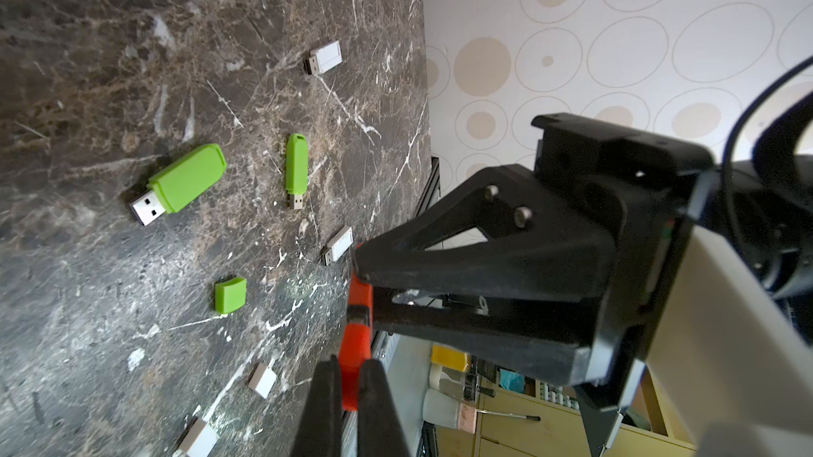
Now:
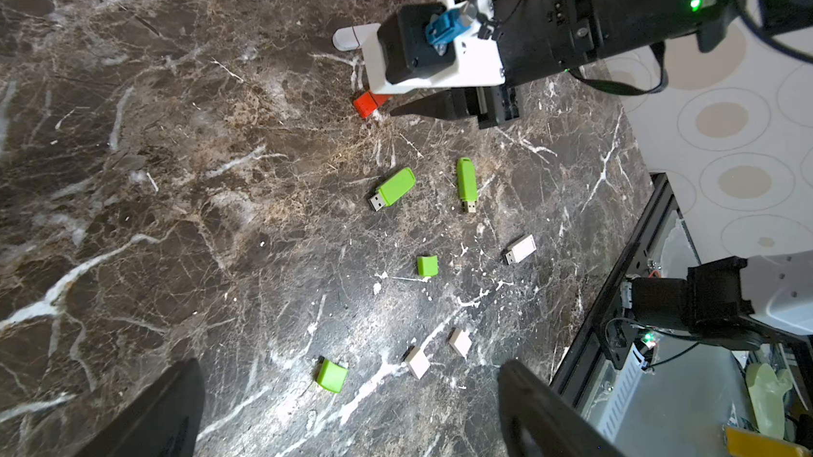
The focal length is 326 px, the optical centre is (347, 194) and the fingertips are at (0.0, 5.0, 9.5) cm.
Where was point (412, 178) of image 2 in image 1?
[220, 161]
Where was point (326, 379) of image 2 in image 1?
out of view
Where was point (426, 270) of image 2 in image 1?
[226, 303]
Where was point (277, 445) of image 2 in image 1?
out of view
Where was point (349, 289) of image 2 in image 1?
[68, 387]
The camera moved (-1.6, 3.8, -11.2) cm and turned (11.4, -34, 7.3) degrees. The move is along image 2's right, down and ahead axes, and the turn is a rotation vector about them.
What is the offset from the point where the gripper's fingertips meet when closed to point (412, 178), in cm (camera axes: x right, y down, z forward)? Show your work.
Same point in image 1: (220, 161)
Lens distortion: small
Corrected for the turn = (220, 161) rotated by (-11.4, 34, -7.3) degrees = (422, 231)
Shift in y = 231 − 178 = 53 px
Pixels from centre = 231 − 194 = 37 px
Depth = (focal length × move down − pixels from centre × move ahead) / shift = (326 × 3.8 − 37 × (-11.2)) / 53 = (1238.8 − (-414.4)) / 53 = 1653.2 / 53 = 31.2 cm
Right of the camera = (x − centre x) × depth / focal length = (412 − 347) × 31.2 / 326 = 6.2 cm
Down from the camera = (y − centre y) × depth / focal length = (178 − 194) × 31.2 / 326 = -1.5 cm
From the fingertips = (right, down, depth) − fingertips = (6.2, -1.5, 31.2) − (0.0, 5.0, 9.5) = (6.2, -6.5, 21.7) cm
Between the fingers? no
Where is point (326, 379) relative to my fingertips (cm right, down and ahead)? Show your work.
Same point in image 1: out of view, so can't triangulate
Depth ≈ 23.6 cm
Right of the camera ≈ -1.5 cm
Down from the camera ≈ 12.5 cm
From the fingertips = (right, down, depth) − fingertips = (-1.5, 12.5, 23.6) − (0.0, 5.0, 9.5) = (-1.5, 7.5, 14.1) cm
Between the fingers? no
